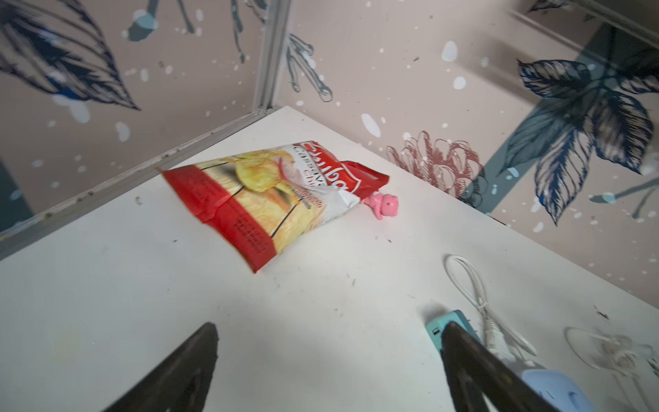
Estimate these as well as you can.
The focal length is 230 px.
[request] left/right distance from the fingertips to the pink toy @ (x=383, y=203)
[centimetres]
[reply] Close to 9.9 centimetres to the right.
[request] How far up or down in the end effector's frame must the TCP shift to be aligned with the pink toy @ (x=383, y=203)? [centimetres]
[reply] For the arm to point straight at the pink toy @ (x=383, y=203), its up/down shift in gripper coordinates is 9.4 centimetres down.
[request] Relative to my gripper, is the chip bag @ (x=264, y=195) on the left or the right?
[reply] From what I can see, left.
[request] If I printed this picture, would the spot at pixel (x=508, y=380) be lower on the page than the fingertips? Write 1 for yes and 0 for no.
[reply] 1.
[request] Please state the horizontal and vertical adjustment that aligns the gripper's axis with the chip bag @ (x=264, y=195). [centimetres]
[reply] You'd move 6.9 centimetres to the left and 2.5 centimetres down.
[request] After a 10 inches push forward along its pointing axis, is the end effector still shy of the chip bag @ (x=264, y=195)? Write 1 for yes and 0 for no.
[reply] 0
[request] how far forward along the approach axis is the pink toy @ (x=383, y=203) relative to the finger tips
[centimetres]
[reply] Approximately 29.1 centimetres.
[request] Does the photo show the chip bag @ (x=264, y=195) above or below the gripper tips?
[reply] The chip bag @ (x=264, y=195) appears above the gripper tips in the photo.
